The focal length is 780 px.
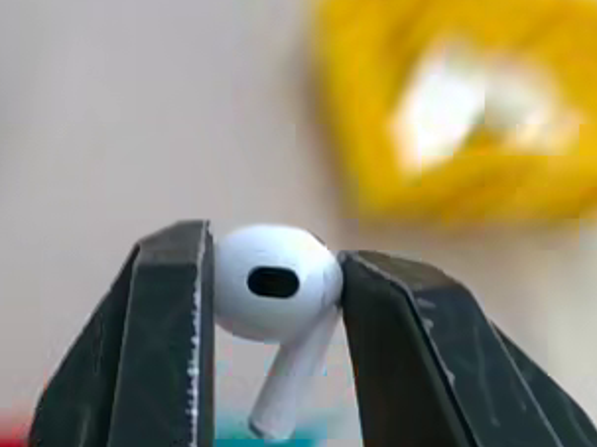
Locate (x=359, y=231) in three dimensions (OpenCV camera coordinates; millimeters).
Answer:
(27, 3, 354)

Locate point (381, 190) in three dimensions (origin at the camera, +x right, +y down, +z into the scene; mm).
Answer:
(34, -14, 334)

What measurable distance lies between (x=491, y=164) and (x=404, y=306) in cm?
26.5

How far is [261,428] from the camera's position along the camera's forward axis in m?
0.12

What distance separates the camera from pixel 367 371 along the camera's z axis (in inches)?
3.45

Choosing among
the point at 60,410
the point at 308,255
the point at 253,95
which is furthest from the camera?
the point at 253,95

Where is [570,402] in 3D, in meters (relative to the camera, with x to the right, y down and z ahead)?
(0.023, 0.015, 0.069)

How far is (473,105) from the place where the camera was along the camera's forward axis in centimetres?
40.3

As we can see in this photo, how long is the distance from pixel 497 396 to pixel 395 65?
13.79 inches

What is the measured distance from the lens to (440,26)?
1.317 feet

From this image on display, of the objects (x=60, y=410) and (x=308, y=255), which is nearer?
(x=60, y=410)

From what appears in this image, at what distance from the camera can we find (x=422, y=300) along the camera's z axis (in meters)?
0.08

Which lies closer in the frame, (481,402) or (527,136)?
(481,402)

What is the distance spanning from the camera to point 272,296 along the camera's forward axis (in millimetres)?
98

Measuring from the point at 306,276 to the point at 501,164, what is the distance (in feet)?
0.82

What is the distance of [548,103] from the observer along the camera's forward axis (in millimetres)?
421

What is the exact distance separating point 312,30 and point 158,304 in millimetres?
343

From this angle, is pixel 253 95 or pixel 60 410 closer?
pixel 60 410

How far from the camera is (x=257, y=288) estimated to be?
0.10 m

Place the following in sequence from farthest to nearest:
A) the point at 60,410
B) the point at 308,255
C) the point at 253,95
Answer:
the point at 253,95, the point at 308,255, the point at 60,410

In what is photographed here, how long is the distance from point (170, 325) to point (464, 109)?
0.35 metres

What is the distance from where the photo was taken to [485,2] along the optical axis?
39.7 cm
